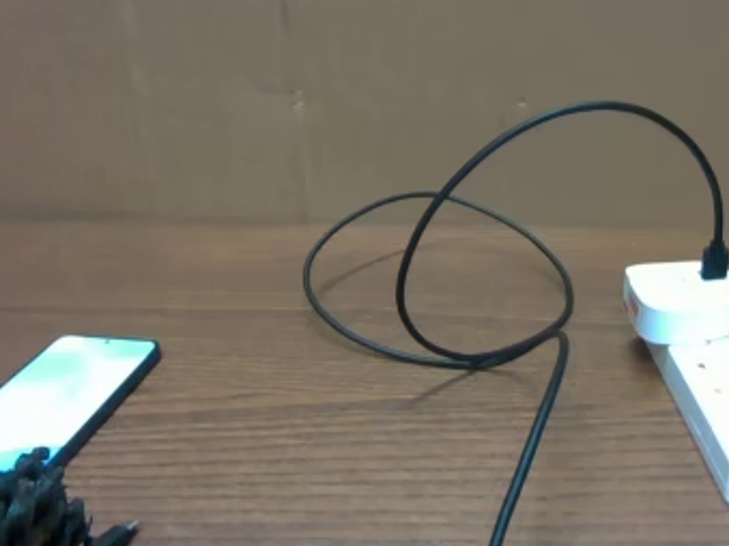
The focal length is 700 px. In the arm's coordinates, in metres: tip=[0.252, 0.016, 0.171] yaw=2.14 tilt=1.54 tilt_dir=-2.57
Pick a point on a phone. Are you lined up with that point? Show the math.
Phone: pixel (9, 430)
Where the gripper would land, going straight down: below the image
Offset right in the image ≈ -0.237 m
Offset up in the image ≈ 0.223 m
Image right, in the arm's axes = (cos(yaw), sin(yaw)) = (cos(2.14), sin(2.14)) = (-0.539, 0.842)
Image up, in the arm's axes = (-sin(yaw), cos(yaw)) = (-0.842, -0.539)
Move = offset right × image right + offset up × image up = -0.237 × (-0.539, 0.842) + 0.223 × (-0.842, -0.539) = (-0.060, -0.320) m
Target = tip + move = (0.252, 0.016) + (-0.060, -0.320) = (0.192, -0.304) m
Length of the move = √((-0.060)² + (-0.320)²) = 0.326 m
Lined up (within 0.02 m)? 0.326 ≥ 0.02, so no
